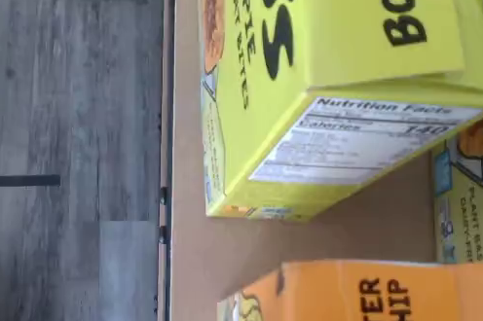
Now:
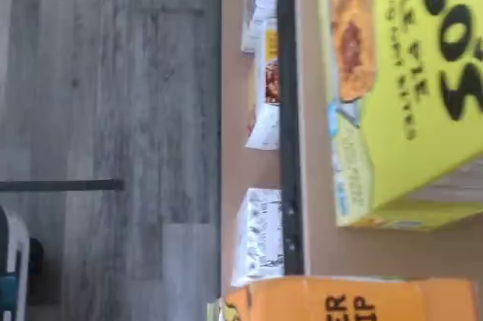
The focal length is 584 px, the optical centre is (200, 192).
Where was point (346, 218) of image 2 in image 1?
[211, 206]
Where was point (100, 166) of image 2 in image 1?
[35, 161]
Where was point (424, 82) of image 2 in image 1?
[252, 37]
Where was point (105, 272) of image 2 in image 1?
[38, 272]
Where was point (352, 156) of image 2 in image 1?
[213, 134]
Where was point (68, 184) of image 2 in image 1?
[0, 179]
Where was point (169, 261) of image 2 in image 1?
[107, 260]
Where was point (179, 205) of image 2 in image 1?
[118, 202]
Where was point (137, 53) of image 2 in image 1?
[77, 42]
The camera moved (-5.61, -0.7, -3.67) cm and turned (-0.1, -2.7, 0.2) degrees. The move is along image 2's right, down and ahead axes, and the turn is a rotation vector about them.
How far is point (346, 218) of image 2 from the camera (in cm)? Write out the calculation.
Same point in image 1: (211, 206)
Lens distortion: small
Without the rotation = (211, 206) rotated by (0.1, 2.7, -0.2) degrees = (239, 205)
Parallax in x = 239 - 346 = -107 px
Pixels from centre = 239 - 200 = 39 px
Depth = (focal length * move right - pixels from centre * move ahead) / parallax = (584 * (-5.61) - 39 * (-3.67)) / (-107) = (-3276.24 - (-143.13)) / (-107) = -3133.11 / (-107) = 29.3 cm
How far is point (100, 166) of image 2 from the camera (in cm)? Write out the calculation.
Same point in image 1: (35, 161)
Lens distortion: small
Without the rotation = (35, 161) rotated by (0.1, 2.7, -0.2) degrees = (64, 161)
Parallax in x = 64 - 100 = -36 px
Pixels from centre = 64 - 200 = -136 px
Depth = (focal length * move right - pixels from centre * move ahead) / parallax = (584 * (-5.61) - (-136) * (-3.67)) / (-36) = (-3276.24 - 499.12) / (-36) = -3775.36 / (-36) = 104.9 cm
